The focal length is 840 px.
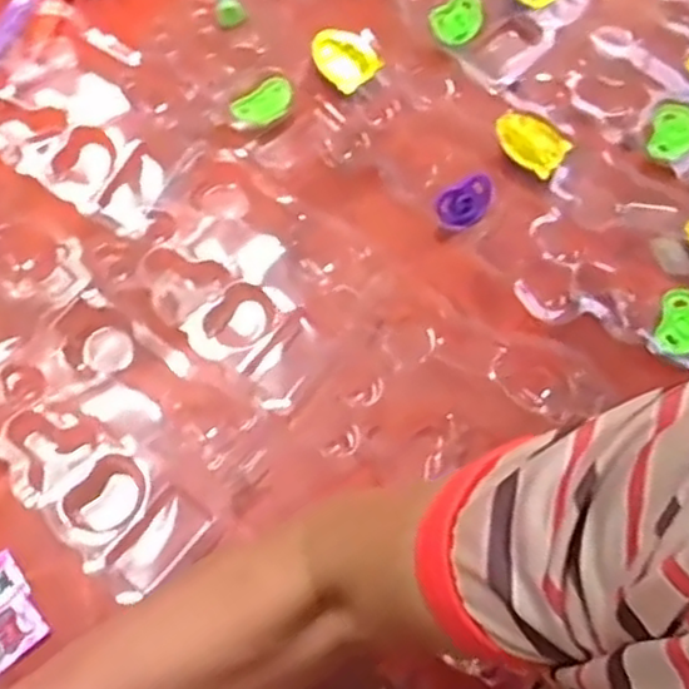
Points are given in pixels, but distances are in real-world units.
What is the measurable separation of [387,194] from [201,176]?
0.432 feet

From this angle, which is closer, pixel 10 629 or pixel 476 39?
pixel 10 629

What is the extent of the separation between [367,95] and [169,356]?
0.245 metres

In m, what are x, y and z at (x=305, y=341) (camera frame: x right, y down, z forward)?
(-0.025, -0.002, 0.539)

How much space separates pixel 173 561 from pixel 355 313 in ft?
0.632

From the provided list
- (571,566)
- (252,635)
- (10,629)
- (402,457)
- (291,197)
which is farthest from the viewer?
(291,197)

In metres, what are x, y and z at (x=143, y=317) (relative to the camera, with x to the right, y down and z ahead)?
(-0.125, -0.017, 0.520)

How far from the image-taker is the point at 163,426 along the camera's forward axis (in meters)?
0.508

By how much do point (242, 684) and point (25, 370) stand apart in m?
0.258

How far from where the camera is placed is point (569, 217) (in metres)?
0.577

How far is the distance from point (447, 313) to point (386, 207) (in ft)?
0.287

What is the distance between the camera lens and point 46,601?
18.72 inches

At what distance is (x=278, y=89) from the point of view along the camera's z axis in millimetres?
613

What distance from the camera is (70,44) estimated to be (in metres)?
0.623

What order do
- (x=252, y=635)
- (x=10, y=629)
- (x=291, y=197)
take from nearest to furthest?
(x=252, y=635) → (x=10, y=629) → (x=291, y=197)

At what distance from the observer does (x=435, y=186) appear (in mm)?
587

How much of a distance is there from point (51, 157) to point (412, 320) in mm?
280

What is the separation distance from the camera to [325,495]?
51.3 centimetres

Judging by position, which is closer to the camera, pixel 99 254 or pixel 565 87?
pixel 99 254

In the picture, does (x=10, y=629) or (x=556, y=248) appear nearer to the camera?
(x=10, y=629)

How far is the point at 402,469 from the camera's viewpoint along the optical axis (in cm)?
51.9

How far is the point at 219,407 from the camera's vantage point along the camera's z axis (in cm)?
52.0

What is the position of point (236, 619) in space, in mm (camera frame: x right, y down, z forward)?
(-46, 115, 355)
